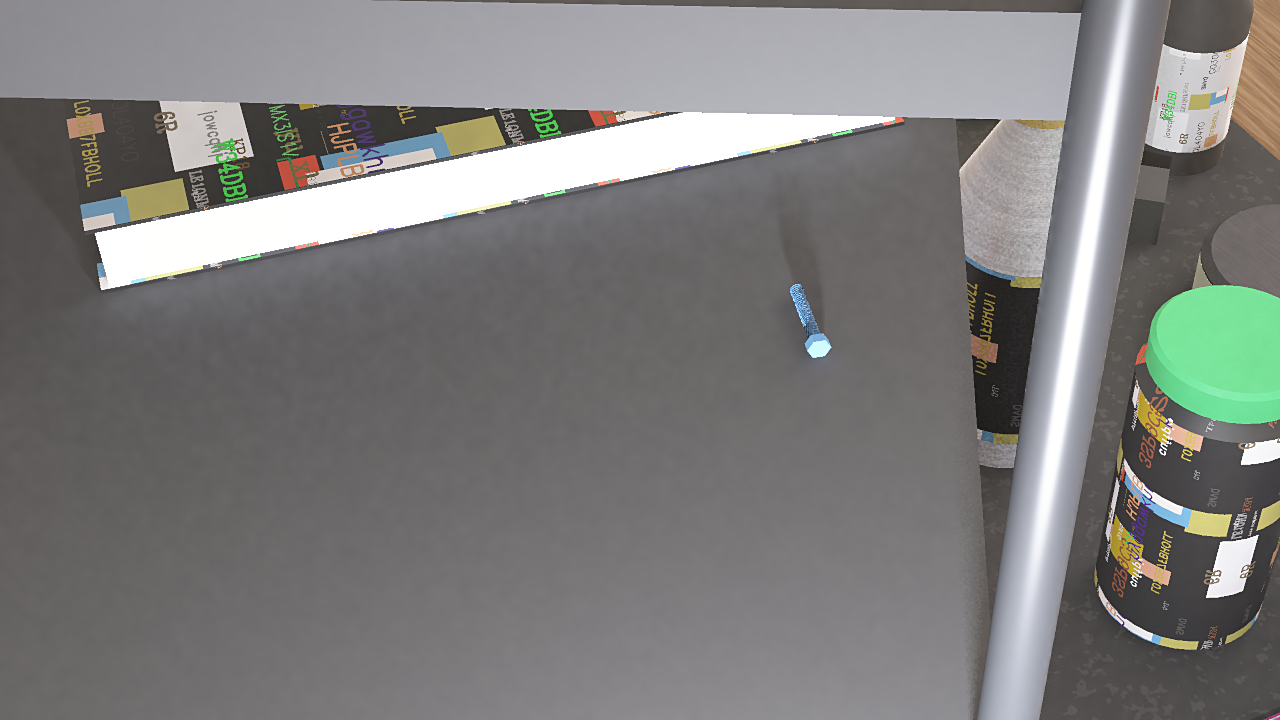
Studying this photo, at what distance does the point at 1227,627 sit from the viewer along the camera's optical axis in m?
0.781

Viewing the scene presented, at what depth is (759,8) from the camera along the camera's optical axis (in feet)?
0.827

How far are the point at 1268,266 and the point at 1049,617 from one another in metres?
0.631

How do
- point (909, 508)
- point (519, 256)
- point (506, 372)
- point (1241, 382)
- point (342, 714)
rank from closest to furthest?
1. point (342, 714)
2. point (909, 508)
3. point (506, 372)
4. point (519, 256)
5. point (1241, 382)

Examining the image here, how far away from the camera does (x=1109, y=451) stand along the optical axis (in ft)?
2.871

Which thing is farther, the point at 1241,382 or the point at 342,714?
the point at 1241,382

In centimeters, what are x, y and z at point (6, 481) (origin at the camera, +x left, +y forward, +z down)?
(13.2, 41.6, 2.5)

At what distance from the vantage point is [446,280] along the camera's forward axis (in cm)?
45.8

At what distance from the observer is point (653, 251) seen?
0.464m

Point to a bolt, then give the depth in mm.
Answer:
[809,323], 439 mm

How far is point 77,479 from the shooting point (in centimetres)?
41.6

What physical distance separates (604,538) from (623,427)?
0.031 m

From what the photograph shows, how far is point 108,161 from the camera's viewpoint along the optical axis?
0.464m

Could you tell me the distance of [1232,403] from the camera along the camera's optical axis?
0.699 m

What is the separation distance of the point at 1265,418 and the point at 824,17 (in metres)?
0.496

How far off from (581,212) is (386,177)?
0.047 m

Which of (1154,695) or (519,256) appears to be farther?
(1154,695)

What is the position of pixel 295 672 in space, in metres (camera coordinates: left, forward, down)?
(0.065, 0.378, 0.059)
